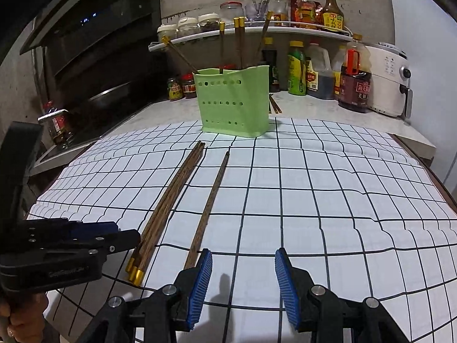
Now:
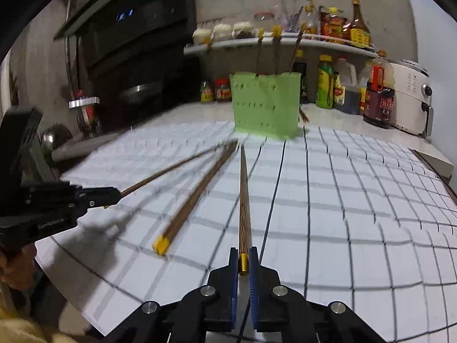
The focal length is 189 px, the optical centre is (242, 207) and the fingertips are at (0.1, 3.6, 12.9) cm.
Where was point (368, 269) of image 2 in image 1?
[346, 285]
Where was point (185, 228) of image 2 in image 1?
[155, 251]
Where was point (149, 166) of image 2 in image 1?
[118, 182]
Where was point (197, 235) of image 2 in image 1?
[168, 258]
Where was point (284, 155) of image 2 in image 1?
[254, 157]
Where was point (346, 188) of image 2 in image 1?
[322, 191]
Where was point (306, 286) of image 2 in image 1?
[281, 308]
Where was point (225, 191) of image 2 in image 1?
[193, 206]
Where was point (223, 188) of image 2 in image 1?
[191, 203]
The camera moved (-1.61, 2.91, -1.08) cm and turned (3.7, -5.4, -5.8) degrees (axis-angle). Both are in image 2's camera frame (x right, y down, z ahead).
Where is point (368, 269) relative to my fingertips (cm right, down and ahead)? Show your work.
Match in image 1: (346, 285)
Lens distortion: too large to triangulate
Depth ~ 13.1 cm
Right of the camera ~ 10.9 cm
Down from the camera ~ 5.4 cm
Offset = (right, down, depth) - fingertips = (10.9, 5.4, 13.1) - (0.1, 3.6, 12.9) = (10.8, 1.8, 0.2) cm
Between the fingers? no
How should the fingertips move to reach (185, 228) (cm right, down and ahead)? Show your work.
Match in image 1: (155, 251)
Lens distortion: too large to triangulate
Depth ~ 18.5 cm
Right of the camera ~ -5.8 cm
Down from the camera ~ 2.2 cm
Offset = (right, down, depth) - fingertips = (-5.8, 2.2, 18.5) - (0.1, 3.6, 12.9) = (-5.9, -1.4, 5.6) cm
Between the fingers? no
